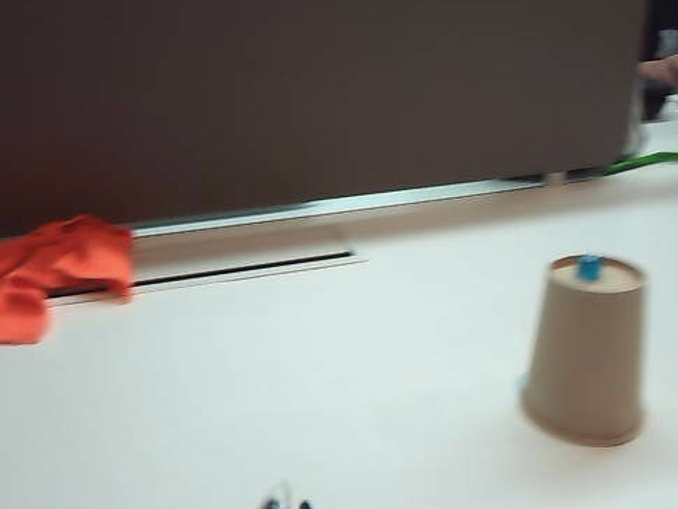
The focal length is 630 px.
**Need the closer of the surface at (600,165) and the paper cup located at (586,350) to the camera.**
The paper cup located at (586,350)

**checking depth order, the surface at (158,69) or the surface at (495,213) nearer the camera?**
The surface at (158,69)

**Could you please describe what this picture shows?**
An upside-down brown cup with a small blue object on top stands on a white surface, with an orange cloth to the left and a large dark panel behind.

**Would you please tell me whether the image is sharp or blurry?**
The image is rather blurry.

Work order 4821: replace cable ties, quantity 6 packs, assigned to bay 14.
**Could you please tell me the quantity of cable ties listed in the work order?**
6 packs

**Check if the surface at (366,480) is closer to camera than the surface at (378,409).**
Yes

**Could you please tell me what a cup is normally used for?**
A cup is normally used for holding drinks.

